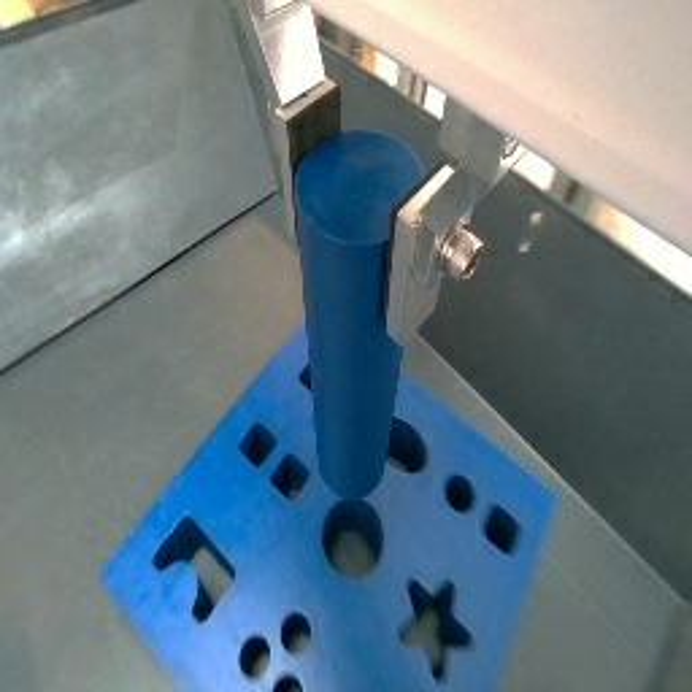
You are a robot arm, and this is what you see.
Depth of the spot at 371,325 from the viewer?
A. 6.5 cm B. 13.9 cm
B.
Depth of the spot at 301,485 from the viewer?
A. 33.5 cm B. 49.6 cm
A.
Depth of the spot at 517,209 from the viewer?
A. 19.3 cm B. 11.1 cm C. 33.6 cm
C.
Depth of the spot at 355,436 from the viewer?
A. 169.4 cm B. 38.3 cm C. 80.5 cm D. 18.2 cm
D.
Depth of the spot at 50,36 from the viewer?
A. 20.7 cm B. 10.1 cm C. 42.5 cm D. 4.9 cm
C.
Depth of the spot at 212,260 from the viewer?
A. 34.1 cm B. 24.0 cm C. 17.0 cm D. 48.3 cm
D.
